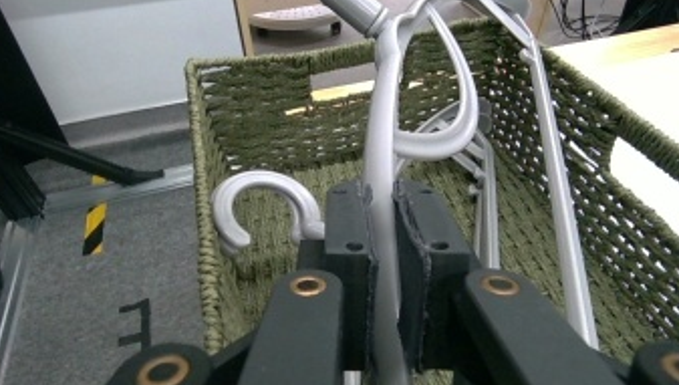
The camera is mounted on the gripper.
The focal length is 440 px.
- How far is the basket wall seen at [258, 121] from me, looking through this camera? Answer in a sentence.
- From where the picture was taken, the basket wall seen at [258, 121] is about 0.359 m away.
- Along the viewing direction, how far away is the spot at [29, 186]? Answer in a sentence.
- From the viewpoint of this photo, the spot at [29, 186] is 1.168 m away.
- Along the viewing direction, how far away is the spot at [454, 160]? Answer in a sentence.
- From the viewpoint of this photo, the spot at [454, 160] is 0.384 m away.
